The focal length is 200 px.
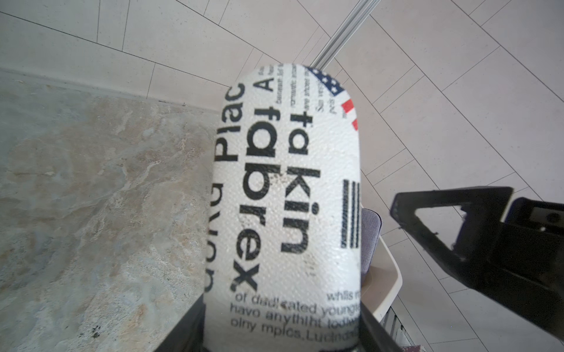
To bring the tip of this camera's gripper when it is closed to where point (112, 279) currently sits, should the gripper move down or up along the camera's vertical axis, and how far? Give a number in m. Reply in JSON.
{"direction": "down", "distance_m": 0.062}

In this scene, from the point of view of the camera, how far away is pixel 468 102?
459 millimetres

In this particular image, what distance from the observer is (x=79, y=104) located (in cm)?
33.7

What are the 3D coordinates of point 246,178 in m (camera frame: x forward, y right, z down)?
(0.064, -0.009, -0.002)

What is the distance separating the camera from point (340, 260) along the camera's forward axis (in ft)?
0.20

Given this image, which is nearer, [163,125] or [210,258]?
[210,258]

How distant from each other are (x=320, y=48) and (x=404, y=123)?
0.34 m

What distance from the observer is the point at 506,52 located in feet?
1.37

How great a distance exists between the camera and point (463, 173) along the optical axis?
47.6 centimetres

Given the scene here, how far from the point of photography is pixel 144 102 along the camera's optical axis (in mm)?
426

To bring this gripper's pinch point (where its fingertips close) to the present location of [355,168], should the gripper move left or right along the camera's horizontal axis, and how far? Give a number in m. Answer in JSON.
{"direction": "right", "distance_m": 0.028}

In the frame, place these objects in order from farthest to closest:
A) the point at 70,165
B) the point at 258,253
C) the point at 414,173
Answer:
the point at 414,173, the point at 70,165, the point at 258,253

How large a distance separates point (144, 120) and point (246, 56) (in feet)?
0.95

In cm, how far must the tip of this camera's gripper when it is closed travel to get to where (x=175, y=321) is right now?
25.0

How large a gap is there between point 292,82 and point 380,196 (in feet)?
2.06

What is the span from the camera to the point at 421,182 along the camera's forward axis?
1.746 ft

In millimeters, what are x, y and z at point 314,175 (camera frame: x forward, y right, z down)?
(63, 13, -3)

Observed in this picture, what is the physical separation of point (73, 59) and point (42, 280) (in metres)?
0.34

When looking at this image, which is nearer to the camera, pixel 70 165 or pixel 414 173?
pixel 70 165

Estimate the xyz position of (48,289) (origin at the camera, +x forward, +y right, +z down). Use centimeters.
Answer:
(21.3, -24.6, 10.7)

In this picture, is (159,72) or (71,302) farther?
(159,72)

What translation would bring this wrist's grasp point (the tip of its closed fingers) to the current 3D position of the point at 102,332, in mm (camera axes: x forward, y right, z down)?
(126, -194, 106)

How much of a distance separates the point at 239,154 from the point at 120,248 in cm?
30.0

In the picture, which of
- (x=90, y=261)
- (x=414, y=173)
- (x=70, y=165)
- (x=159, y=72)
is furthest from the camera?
(x=414, y=173)

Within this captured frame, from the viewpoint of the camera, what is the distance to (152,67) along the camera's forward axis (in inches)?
16.54

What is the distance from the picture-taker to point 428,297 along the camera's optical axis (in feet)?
1.81

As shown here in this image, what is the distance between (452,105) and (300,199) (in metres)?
0.62
